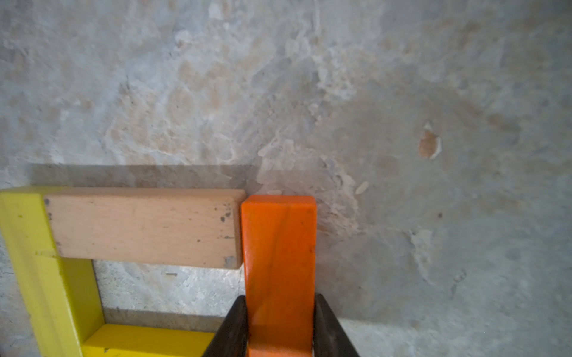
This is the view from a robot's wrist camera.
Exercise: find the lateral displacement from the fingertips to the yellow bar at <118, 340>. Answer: Left by 9 centimetres.
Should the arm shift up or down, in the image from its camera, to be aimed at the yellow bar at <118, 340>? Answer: Down.
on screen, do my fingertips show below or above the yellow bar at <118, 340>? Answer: Above.
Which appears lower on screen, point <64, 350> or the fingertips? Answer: Point <64, 350>.
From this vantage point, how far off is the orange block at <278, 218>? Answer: 8 centimetres.
